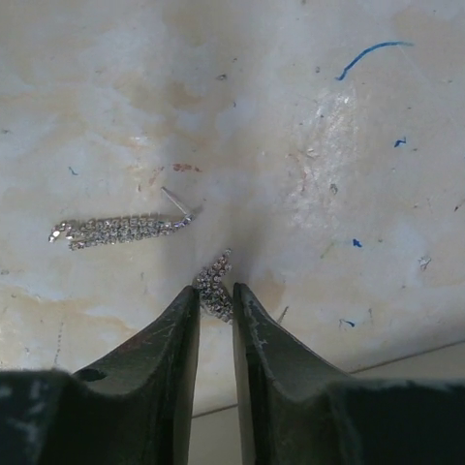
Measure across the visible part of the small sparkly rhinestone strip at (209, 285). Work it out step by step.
Physical size: about 1.1 cm
Opposite edges: (192, 286), (224, 285)
Size in pixels = sqrt((224 - 192)^2 + (286 - 285)^2) = 32 px
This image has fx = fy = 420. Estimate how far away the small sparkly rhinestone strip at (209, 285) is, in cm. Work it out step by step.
Distance from the camera = focal length * physical size / size in pixels = 420 * 1.1 / 32 = 14.4 cm
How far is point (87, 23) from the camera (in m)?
0.111
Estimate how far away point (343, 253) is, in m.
0.144
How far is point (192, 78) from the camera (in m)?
0.117
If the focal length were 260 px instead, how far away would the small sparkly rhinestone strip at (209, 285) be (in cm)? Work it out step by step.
Distance from the camera = focal length * physical size / size in pixels = 260 * 1.1 / 32 = 8.9 cm
